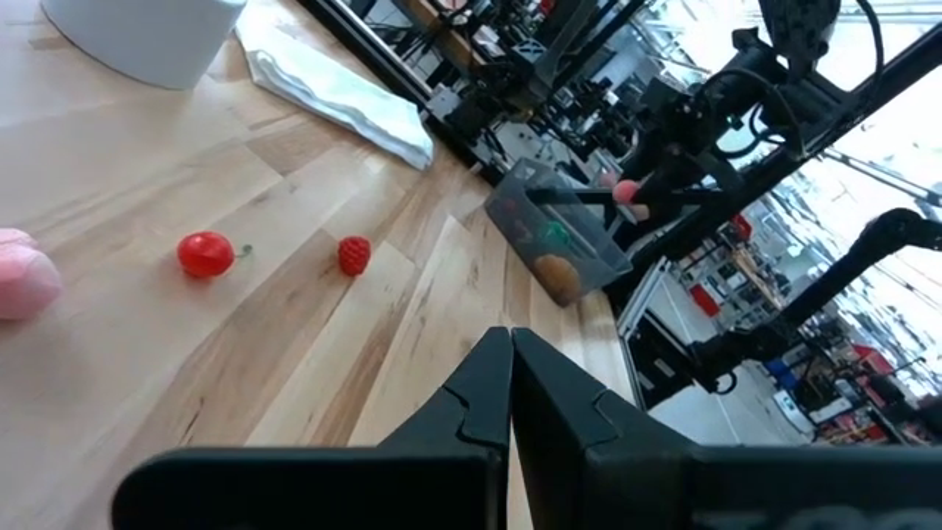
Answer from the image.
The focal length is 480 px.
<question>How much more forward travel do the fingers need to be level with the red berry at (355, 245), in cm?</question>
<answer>Roughly 22.7 cm.</answer>
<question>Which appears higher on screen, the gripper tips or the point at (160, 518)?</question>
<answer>The gripper tips are higher in the 2D image.</answer>
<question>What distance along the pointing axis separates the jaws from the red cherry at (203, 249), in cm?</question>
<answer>Something like 13.1 cm.</answer>
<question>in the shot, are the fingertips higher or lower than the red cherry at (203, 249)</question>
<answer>The fingertips are lower in the shot.</answer>
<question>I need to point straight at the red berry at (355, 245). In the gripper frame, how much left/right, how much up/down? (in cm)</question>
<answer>Move the gripper 9.5 cm left and 4.4 cm down.</answer>
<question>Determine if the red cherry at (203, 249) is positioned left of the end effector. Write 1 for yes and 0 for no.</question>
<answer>1</answer>
